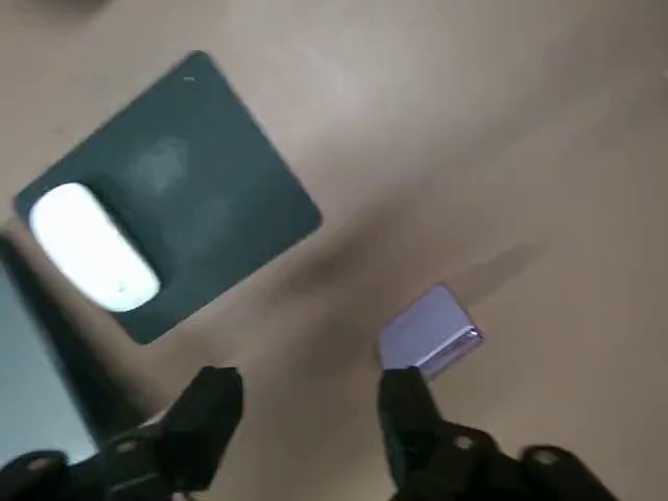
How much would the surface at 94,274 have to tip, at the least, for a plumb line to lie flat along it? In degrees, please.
85
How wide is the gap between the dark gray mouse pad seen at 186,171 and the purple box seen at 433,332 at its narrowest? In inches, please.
4.1
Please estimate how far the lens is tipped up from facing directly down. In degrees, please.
16
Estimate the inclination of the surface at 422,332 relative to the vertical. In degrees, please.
1
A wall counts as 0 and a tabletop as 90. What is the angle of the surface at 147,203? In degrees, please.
89
